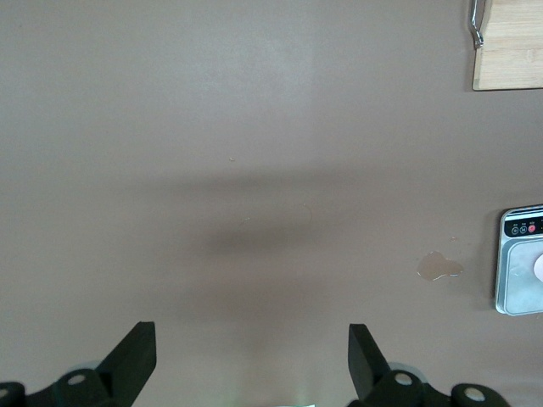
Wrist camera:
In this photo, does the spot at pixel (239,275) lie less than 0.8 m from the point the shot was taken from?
yes
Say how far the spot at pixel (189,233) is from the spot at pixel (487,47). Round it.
0.54 m
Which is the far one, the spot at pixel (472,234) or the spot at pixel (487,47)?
the spot at pixel (472,234)
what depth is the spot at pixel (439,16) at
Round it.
0.48 m
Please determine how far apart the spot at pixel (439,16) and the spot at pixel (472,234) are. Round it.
0.36 m
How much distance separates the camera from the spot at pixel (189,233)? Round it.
0.55 m
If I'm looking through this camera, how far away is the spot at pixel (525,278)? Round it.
0.57 m
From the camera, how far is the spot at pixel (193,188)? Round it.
0.53 m
